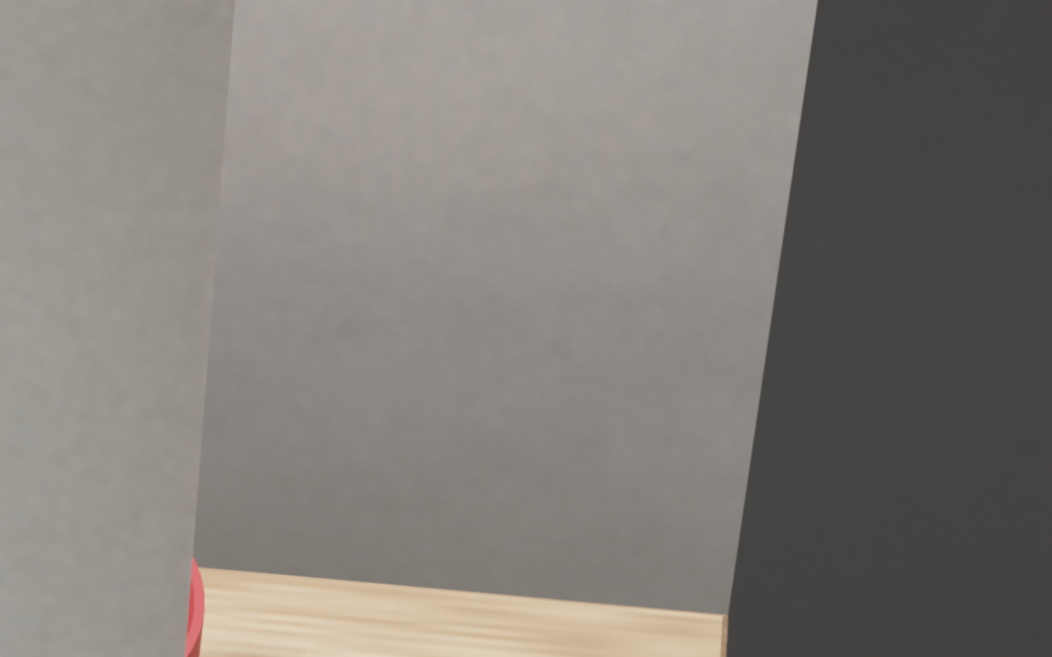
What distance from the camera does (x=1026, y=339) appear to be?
6.281ft

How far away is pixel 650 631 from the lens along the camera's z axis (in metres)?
0.845

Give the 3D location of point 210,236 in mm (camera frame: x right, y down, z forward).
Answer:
(-43, -12, 346)

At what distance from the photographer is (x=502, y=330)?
0.956m

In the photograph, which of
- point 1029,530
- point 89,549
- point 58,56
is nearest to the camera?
point 58,56

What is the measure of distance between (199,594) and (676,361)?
264 millimetres

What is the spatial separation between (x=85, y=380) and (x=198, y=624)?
419mm

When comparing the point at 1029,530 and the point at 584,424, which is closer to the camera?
the point at 584,424

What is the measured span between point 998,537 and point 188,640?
3.740 ft

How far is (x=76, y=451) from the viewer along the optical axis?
350mm

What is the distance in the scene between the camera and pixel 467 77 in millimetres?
854

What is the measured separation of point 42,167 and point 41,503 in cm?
6.3

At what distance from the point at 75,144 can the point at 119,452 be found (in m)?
0.059

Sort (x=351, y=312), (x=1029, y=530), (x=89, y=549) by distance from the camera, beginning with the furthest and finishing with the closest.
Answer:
(x=1029, y=530) > (x=351, y=312) > (x=89, y=549)

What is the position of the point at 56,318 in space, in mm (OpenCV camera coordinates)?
(-61, -1, 330)

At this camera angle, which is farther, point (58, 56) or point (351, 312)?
point (351, 312)

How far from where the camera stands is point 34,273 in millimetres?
323

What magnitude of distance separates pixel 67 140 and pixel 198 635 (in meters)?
0.455

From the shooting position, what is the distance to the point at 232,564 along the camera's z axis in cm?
109.6

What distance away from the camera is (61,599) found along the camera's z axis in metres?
0.372

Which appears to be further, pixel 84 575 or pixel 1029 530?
pixel 1029 530

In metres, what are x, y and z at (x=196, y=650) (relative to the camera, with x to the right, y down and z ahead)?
(-0.097, 0.095, 0.752)

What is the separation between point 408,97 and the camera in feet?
2.835
